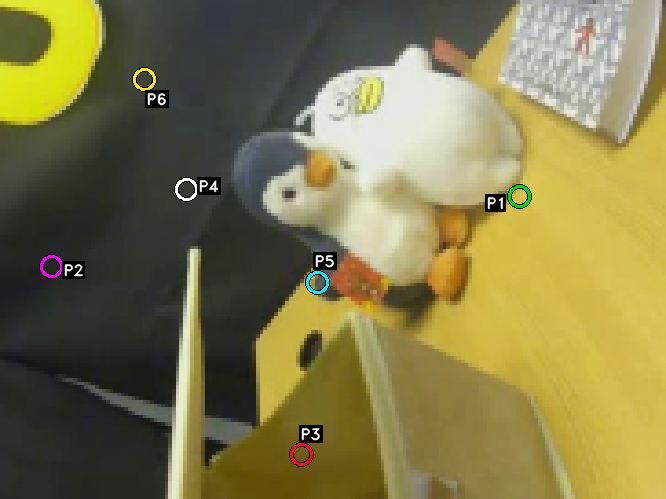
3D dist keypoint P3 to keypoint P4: 22.8 inches
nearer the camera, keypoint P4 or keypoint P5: Keypoint P5
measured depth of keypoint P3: 14.4 inches
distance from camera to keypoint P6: 28.9 inches
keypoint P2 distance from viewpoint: 33.6 inches
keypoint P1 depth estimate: 19.1 inches
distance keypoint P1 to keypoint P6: 21.5 inches
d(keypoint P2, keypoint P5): 23.5 inches
